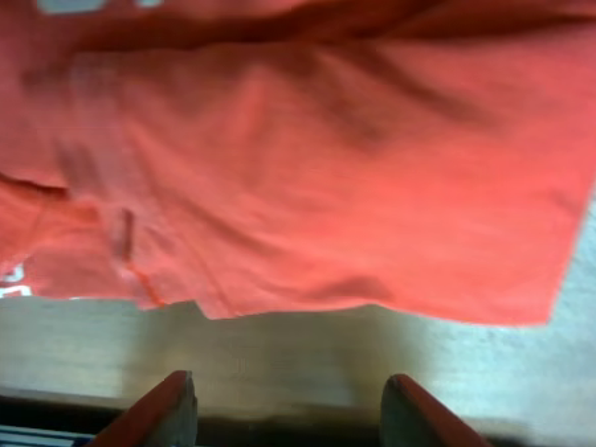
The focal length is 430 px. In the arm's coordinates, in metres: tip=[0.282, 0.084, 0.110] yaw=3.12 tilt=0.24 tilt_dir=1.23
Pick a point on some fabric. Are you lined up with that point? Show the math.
Fabric: at (289, 154)
Spot straight below the gripper: (306, 194)
Error right in the image: about -0.006 m
Error up in the image: about 0.018 m
Image right, in the arm's axes = (cos(yaw), sin(yaw)) = (cos(3.12), sin(3.12)) = (-1.000, 0.022)
Image up, in the arm's axes = (-sin(yaw), cos(yaw)) = (-0.022, -1.000)
Move = error right * image right + error up * image up = -0.006 * (-1.000, 0.022) + 0.018 * (-0.022, -1.000) = (0.006, -0.018) m
New position = tip + move = (0.282, 0.084) + (0.006, -0.018) = (0.288, 0.066) m
Length of the move = sqrt(0.006^2 + (-0.018)^2) = 0.019 m
Lined up (within 0.02 m)? 0.019 < 0.02, so yes
